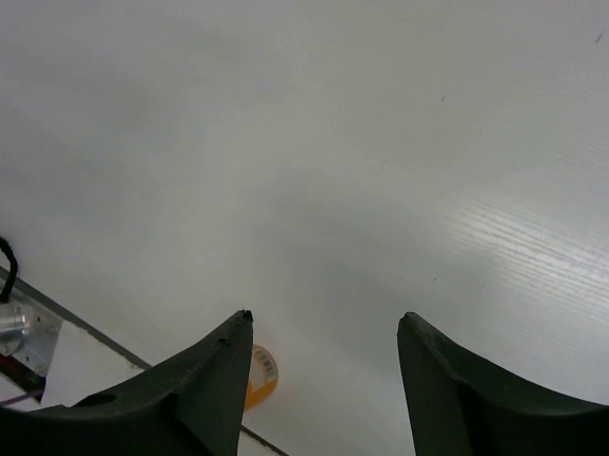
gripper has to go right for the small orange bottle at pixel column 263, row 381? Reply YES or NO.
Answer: NO
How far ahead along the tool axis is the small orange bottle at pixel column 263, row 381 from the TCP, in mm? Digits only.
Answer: 99
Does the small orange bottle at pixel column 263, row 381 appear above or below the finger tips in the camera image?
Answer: below
